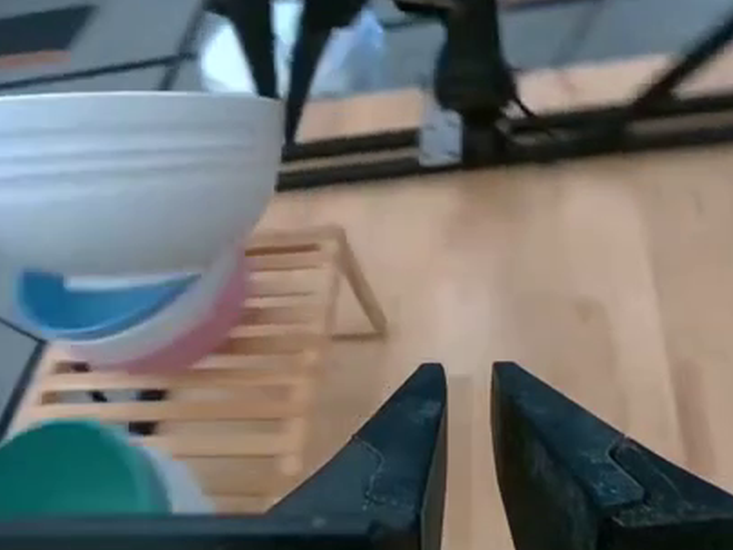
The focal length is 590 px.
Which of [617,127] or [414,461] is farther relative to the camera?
[617,127]

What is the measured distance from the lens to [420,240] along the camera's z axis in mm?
704

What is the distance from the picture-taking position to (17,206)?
0.700ft

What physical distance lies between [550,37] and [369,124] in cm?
152.5

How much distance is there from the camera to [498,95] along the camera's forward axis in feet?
2.21

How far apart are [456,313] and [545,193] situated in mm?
191

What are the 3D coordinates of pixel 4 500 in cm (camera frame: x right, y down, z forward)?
(-19.6, 12.3, 33.6)

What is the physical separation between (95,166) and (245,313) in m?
0.29

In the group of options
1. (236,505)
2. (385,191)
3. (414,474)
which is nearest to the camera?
(414,474)

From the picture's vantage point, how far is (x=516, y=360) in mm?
579

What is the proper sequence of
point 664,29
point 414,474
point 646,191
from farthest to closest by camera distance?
point 664,29
point 646,191
point 414,474

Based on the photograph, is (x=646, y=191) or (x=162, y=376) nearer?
(x=162, y=376)

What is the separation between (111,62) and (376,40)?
1905 mm

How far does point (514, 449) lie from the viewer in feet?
0.28

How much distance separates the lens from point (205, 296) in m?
0.42

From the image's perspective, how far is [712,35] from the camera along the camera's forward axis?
60.5cm

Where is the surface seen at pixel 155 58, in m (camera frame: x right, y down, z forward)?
(-0.946, -0.975, 2.763)

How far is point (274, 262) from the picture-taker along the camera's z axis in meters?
0.52

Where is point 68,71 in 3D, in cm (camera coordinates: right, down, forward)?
(-138.5, -94.9, 289.1)

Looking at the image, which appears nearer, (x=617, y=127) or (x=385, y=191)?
(x=617, y=127)

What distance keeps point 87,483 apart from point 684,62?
687 mm

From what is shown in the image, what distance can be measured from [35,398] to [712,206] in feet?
2.25

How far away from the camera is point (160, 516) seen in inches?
1.42
